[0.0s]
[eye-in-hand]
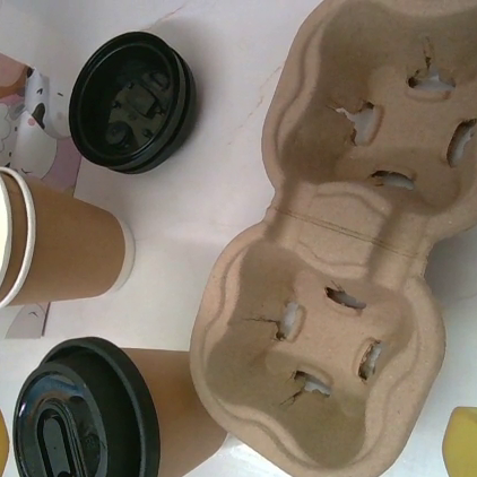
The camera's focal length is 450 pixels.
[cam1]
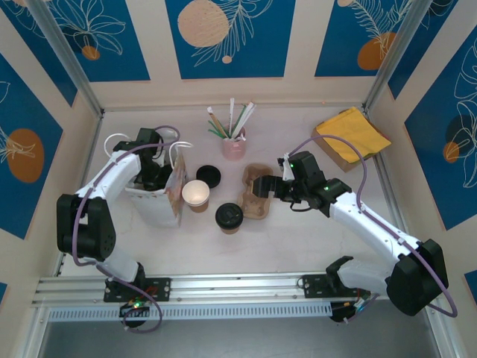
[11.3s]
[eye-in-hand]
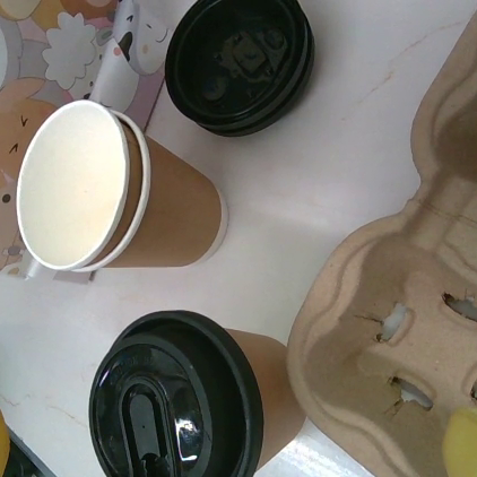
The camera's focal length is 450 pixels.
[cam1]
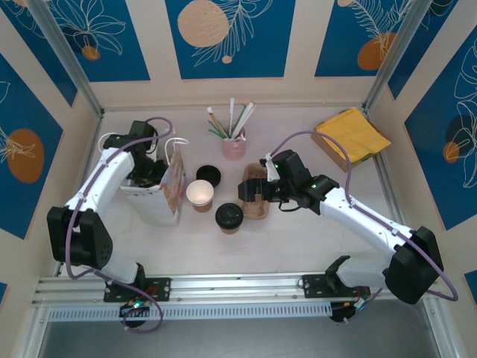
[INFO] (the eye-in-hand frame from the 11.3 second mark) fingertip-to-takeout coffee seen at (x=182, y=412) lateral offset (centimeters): left: 1.6
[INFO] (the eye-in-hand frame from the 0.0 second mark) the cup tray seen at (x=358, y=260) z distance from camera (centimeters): 17.8
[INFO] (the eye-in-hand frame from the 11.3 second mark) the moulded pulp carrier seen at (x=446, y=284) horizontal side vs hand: right
